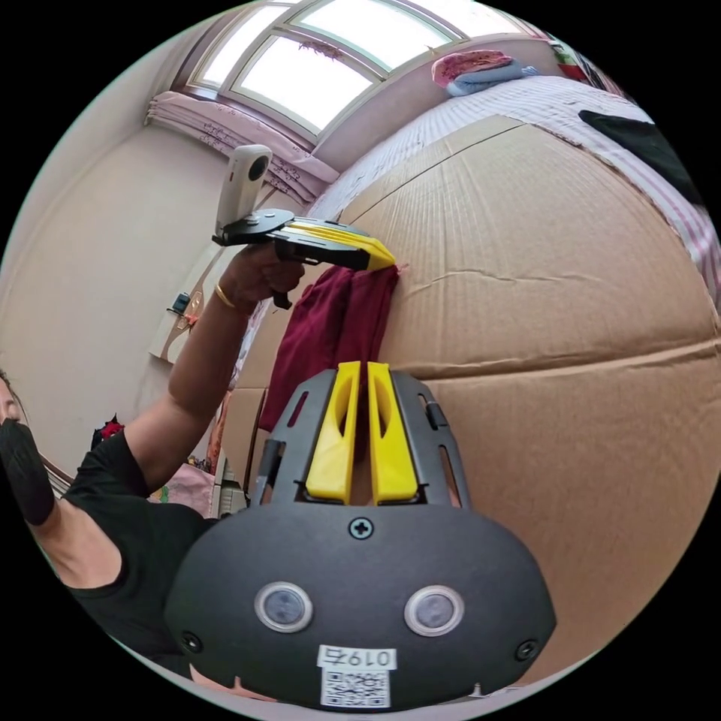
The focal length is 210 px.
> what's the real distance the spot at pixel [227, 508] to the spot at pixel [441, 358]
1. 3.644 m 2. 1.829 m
2. 1.829 m
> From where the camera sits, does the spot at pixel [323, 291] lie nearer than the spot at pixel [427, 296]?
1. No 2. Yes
1. No
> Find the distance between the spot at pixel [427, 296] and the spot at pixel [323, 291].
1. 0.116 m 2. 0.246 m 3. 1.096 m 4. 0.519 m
2. 0.246 m
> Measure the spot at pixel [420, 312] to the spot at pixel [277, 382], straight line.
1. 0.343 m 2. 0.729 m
1. 0.343 m
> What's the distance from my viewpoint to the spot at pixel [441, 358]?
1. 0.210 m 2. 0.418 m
1. 0.210 m
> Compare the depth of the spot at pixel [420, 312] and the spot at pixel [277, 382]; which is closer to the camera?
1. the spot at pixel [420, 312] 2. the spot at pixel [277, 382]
1. the spot at pixel [420, 312]
